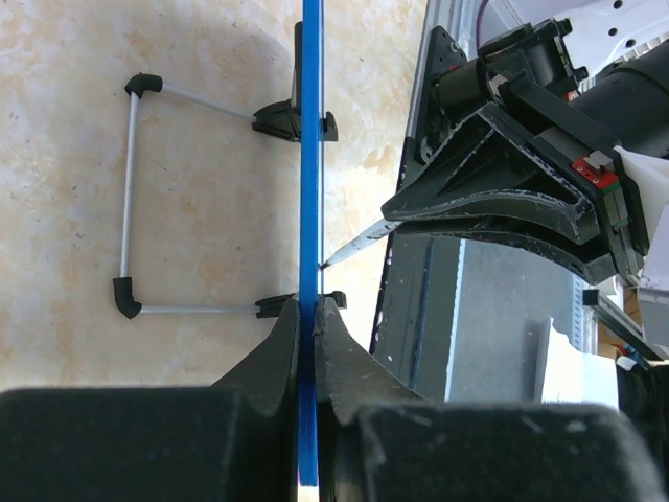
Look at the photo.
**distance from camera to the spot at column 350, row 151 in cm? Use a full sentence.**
The distance from the camera to the spot at column 350, row 151 comes out to 43.6 centimetres.

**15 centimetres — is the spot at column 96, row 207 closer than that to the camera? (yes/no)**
No.

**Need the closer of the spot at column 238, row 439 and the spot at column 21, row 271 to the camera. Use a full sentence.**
Comparing the spot at column 238, row 439 and the spot at column 21, row 271, the smaller distance from the camera belongs to the spot at column 238, row 439.

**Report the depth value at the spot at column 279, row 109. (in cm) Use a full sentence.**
From the viewpoint of this photo, the spot at column 279, row 109 is 36.5 centimetres away.

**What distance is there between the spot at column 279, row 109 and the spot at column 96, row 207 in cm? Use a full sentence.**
The actual distance between the spot at column 279, row 109 and the spot at column 96, row 207 is close to 16.7 centimetres.

